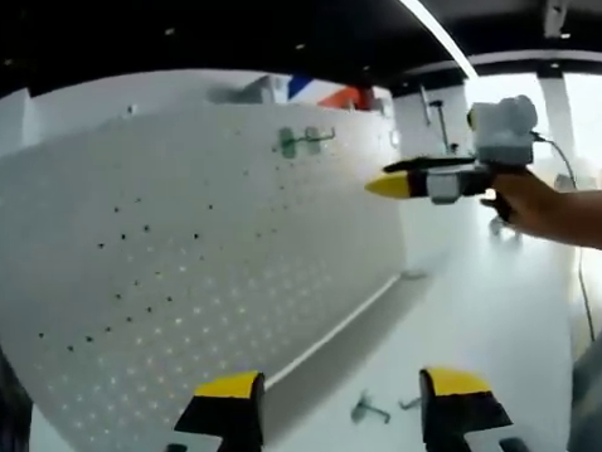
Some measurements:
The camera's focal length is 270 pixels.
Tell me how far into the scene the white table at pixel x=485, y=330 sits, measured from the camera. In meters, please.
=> 0.314 m
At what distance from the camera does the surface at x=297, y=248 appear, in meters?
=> 0.372 m
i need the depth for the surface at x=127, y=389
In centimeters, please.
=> 20.2 cm
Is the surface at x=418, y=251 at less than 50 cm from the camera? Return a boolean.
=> False
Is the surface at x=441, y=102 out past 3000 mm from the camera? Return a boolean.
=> False
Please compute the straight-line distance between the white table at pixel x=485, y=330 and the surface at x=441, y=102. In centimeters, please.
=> 214.7 cm
